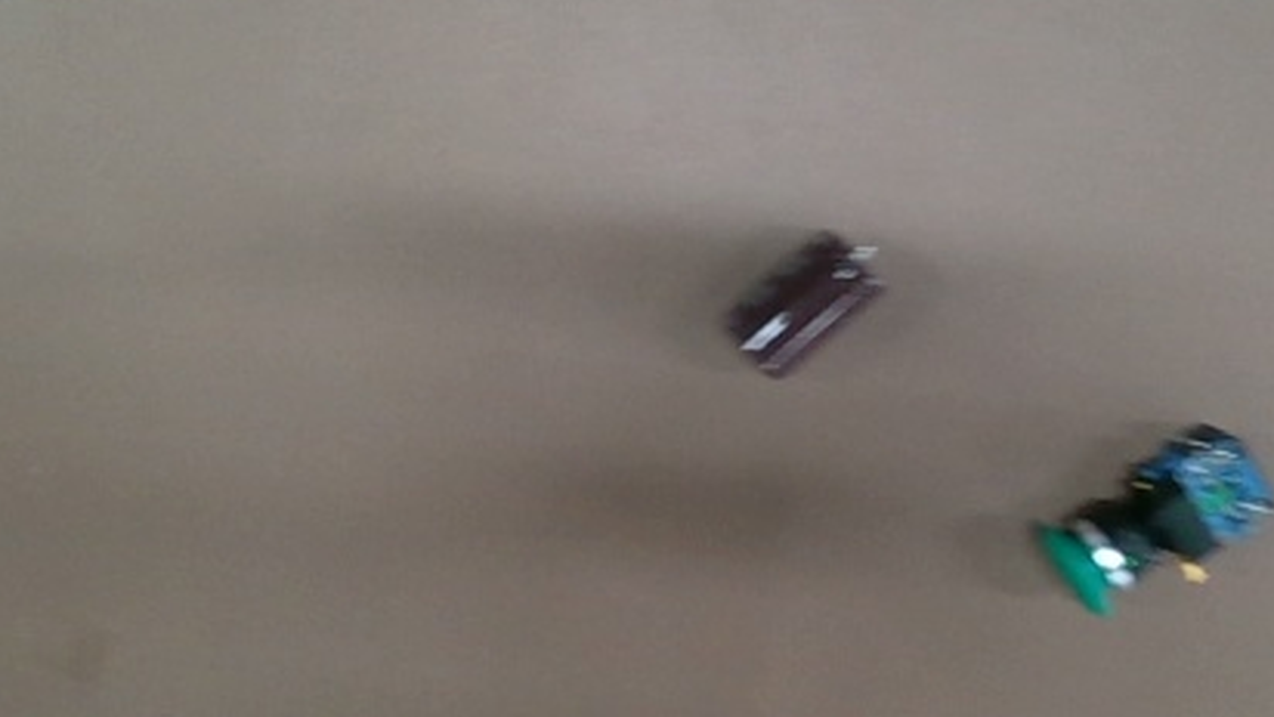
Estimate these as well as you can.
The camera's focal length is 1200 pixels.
1. Is the width of the purple component smaller than 2 cm?
no
2. Is the green button to the left or right of the purple component in the image?
right
3. Hey, in this wrist-cam shot, is the purple component down or up from the green button?
up
